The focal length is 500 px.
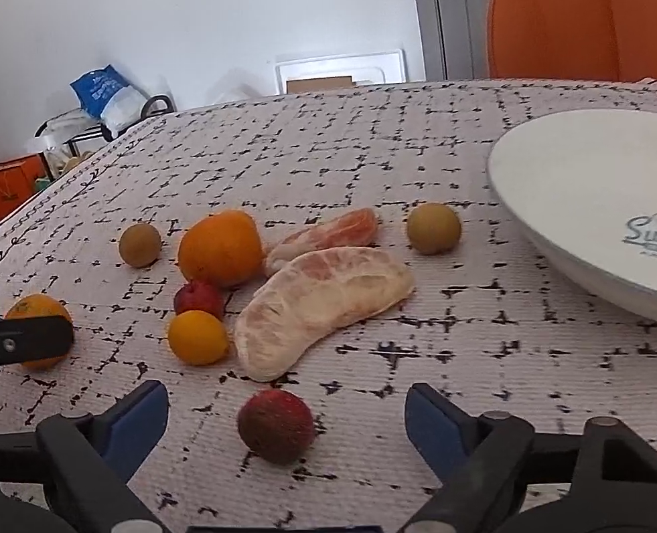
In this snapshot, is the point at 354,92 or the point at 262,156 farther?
the point at 354,92

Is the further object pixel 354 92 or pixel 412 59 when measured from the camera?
pixel 412 59

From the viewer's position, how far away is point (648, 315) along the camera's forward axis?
0.543ft

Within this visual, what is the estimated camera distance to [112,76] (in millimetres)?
1804

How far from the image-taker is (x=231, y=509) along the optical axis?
0.484 ft

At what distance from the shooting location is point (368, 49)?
1.630m

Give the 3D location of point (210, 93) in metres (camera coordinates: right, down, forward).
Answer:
(-0.452, -0.679, 1.840)

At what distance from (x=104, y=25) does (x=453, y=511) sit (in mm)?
2168

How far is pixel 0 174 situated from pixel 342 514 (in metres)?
2.583

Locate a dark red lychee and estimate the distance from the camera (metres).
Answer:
(276, 424), 0.153 metres

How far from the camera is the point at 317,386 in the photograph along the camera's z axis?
0.625ft

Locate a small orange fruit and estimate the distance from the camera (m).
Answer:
(197,336), 0.203 m

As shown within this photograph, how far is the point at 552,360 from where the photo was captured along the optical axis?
7.05 inches

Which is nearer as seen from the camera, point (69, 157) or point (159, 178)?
point (159, 178)

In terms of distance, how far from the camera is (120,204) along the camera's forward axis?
1.182ft

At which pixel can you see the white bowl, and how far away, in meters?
[605, 176], 0.267 meters

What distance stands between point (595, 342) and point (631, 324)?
0.072 ft

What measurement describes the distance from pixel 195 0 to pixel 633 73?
1.540m

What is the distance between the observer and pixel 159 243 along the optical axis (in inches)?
11.33

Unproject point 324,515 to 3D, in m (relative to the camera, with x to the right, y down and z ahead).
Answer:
(0.000, 0.077, 0.142)
